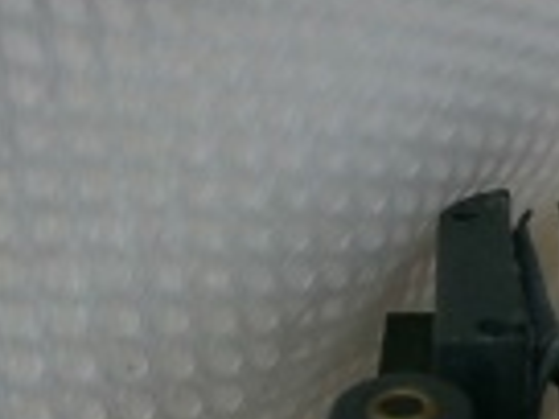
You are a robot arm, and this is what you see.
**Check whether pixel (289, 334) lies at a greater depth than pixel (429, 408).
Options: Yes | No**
Yes

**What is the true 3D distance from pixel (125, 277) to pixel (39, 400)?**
1.4 cm

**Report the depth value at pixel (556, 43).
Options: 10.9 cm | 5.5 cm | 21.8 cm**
10.9 cm

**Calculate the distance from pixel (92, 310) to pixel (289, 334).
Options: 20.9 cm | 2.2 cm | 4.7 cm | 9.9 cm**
2.2 cm

